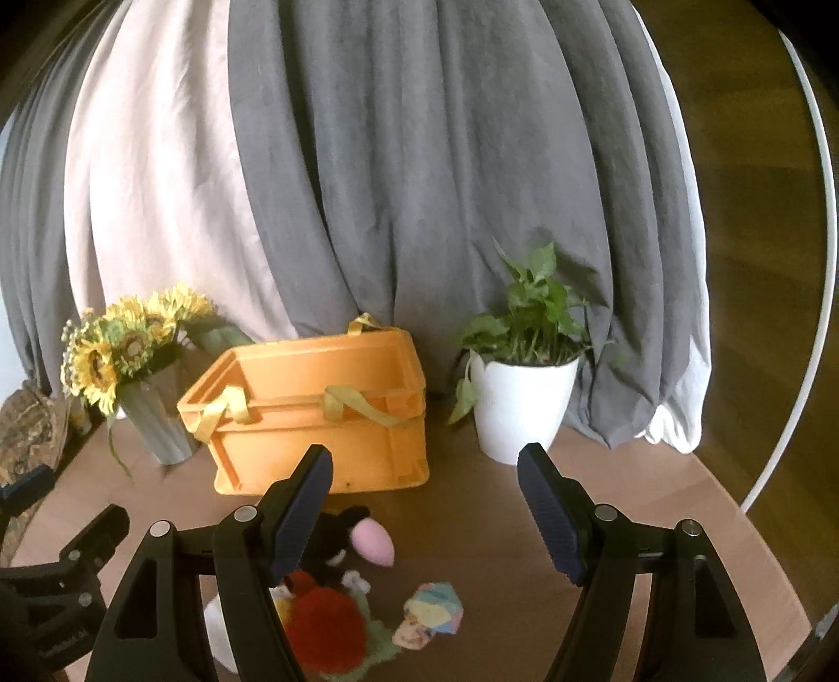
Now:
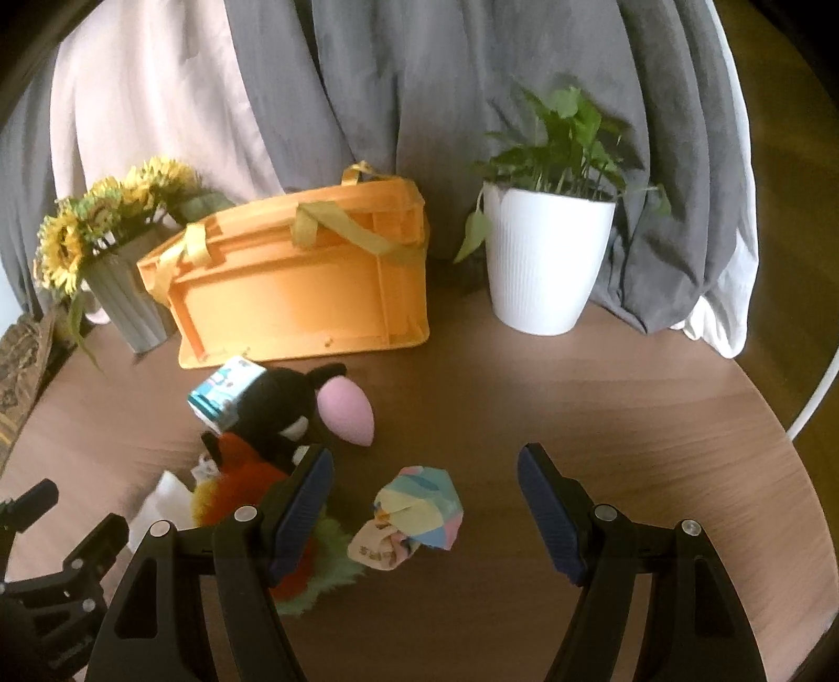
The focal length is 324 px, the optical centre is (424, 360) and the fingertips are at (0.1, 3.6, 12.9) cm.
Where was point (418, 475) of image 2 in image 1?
[432, 589]
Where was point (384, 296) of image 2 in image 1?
[394, 453]
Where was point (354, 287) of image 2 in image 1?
[369, 445]
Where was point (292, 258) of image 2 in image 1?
[320, 426]
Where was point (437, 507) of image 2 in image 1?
[446, 609]
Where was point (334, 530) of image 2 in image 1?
[380, 626]
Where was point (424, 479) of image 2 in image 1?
[436, 592]
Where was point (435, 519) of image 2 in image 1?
[445, 616]
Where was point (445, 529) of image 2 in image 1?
[452, 622]
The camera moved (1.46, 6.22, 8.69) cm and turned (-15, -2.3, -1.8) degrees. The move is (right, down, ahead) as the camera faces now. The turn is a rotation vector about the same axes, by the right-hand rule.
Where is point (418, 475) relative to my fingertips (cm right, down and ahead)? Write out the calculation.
In image 1: (432, 589)
Lens distortion: noticeable, but triangulation still works here
With the camera's turn undone = (432, 589) rotated by (15, 2.3, 1.8) degrees = (438, 480)
Disparity in x = 438 - 418 = 20 px
Pixels from centre = 438 - 424 = 14 px
Depth = (focal length · move right - pixels from centre · move ahead) / disparity = (324 · 1.46 - 14 · 8.69) / 20 = (473.04 - 121.66) / 20 = 351.38 / 20 = 17.6 cm
Right of the camera ≈ -0.3 cm
Down from the camera ≈ 6.5 cm
Offset = (right, down, depth) - fingertips = (-0.3, 6.5, 17.6) - (0.1, 3.6, 12.9) = (-0.4, 2.9, 4.7) cm
Would closing now pinch that exact spot? no
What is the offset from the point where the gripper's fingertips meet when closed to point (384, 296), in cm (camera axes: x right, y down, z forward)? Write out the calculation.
In image 1: (394, 453)
Lens distortion: small
With the camera's turn undone = (394, 453) rotated by (15, 2.3, 1.8) degrees = (407, 365)
Disparity in y = 365 - 296 = 69 px
Pixels from centre = 365 - 360 = 5 px
Depth = (focal length · move down - pixels from centre · move ahead) / disparity = (324 · 6.22 - 5 · 8.69) / 69 = (2015.28 - 43.45) / 69 = 1971.83 / 69 = 28.6 cm
Right of the camera = (x - centre x) · depth / focal length = (384 - 424) · 28.6 / 324 = -3.5 cm
Down from the camera = (y - centre y) · depth / focal length = (296 - 360) · 28.6 / 324 = -5.6 cm
Offset = (right, down, depth) - fingertips = (-3.5, -5.6, 28.6) - (0.1, 3.6, 12.9) = (-3.6, -9.2, 15.7) cm
Would closing now pinch that exact spot? no
